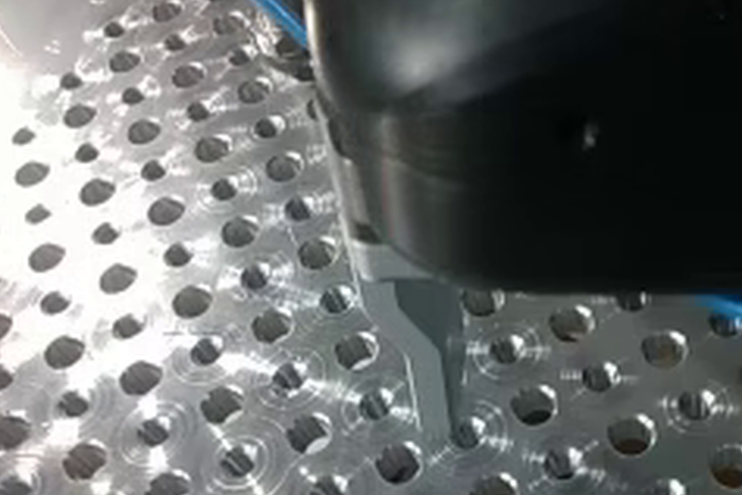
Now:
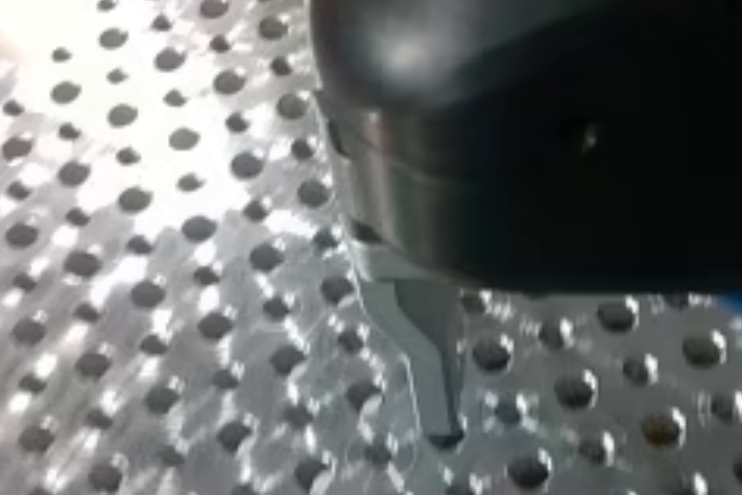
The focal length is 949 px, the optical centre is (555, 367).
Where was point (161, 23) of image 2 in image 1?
[132, 96]
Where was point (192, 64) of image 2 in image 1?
[169, 135]
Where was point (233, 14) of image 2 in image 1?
[208, 81]
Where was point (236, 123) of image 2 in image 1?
[222, 190]
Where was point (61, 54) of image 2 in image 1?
[25, 136]
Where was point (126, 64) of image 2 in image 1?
[97, 139]
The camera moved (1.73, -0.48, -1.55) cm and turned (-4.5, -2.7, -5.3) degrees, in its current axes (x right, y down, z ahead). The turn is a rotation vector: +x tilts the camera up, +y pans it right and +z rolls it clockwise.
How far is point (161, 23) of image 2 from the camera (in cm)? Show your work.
Same point in image 1: (132, 96)
Lens distortion: small
Corrected for the turn = (132, 96) rotated by (4.5, 2.7, 5.3) degrees = (204, -17)
Parallax in x = 204 - 161 = 43 px
Pixels from centre = 204 - 555 = -351 px
Depth = (focal length * move right - pixels from centre * move ahead) / parallax = (949 * 1.73 - (-351) * (-1.55)) / 43 = (1641.77 - 544.05) / 43 = 1097.72 / 43 = 25.5 cm
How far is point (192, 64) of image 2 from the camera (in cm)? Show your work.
Same point in image 1: (169, 135)
Lens distortion: small
Corrected for the turn = (169, 135) rotated by (4.5, 2.7, 5.3) degrees = (238, 26)
Parallax in x = 238 - 192 = 46 px
Pixels from centre = 238 - 555 = -317 px
Depth = (focal length * move right - pixels from centre * move ahead) / parallax = (949 * 1.73 - (-317) * (-1.55)) / 46 = (1641.77 - 491.35) / 46 = 1150.42 / 46 = 25.0 cm
